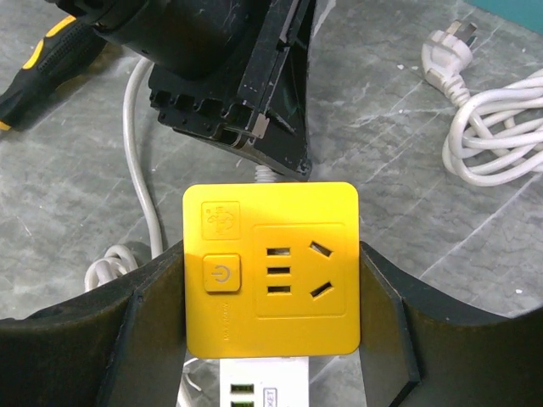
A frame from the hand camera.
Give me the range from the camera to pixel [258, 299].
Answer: Estimated at 12.1 centimetres.
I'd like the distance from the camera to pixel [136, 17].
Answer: It's 13.0 centimetres away.
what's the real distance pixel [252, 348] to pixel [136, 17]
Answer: approx 12.0 centimetres
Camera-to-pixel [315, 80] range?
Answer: Close to 27.0 centimetres.
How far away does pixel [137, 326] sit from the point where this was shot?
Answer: Somewhere near 9.2 centimetres.
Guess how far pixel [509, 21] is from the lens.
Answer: I'd estimate 27.3 centimetres.
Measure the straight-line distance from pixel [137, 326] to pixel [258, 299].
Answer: I get 4.1 centimetres.
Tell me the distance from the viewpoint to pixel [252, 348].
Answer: I'd say 12.1 centimetres.
